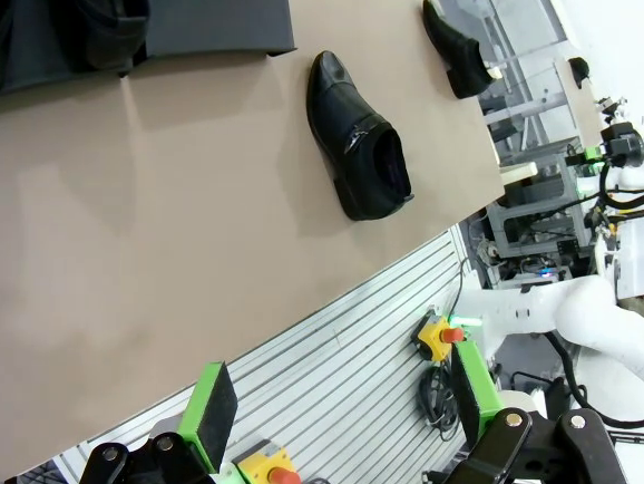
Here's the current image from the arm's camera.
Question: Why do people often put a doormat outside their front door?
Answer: It lets people wipe off dirt and moisture before they come inside.

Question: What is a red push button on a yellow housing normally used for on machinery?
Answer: It is normally used to stop the machine quickly in an emergency.

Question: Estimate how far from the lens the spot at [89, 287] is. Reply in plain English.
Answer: The camera is separated from the spot at [89, 287] by 365 millimetres.

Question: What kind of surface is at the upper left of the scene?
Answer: It is a flat, plain tan or beige tabletop.

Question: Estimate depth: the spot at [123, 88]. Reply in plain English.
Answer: From the viewpoint of this photo, the spot at [123, 88] is 407 millimetres away.

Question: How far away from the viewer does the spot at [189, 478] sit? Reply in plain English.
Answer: In this image, the depth of the spot at [189, 478] is roughly 88 millimetres.

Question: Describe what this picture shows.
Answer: Black shoes rest on a tan surface beside a ribbed metal platform, with green-padded gripper fingers in the foreground and robotic equipment in the background.

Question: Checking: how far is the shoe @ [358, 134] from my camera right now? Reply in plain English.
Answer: Seen from the camera, the shoe @ [358, 134] lies at a depth of 541 millimetres.

